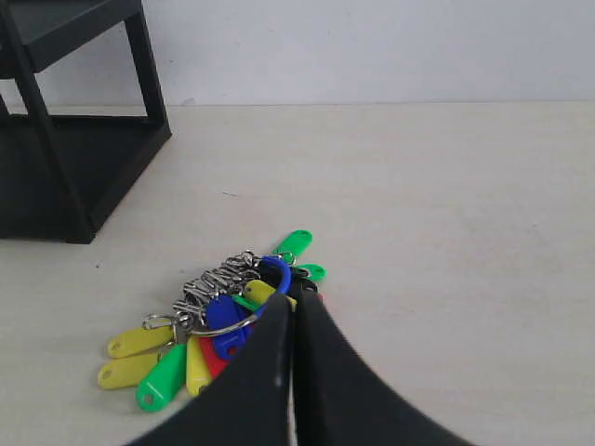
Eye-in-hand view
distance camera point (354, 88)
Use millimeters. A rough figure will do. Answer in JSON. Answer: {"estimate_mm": 657}
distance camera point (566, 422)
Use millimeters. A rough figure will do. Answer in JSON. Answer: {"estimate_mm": 271}
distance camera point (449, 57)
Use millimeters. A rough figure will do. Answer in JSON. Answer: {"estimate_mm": 623}
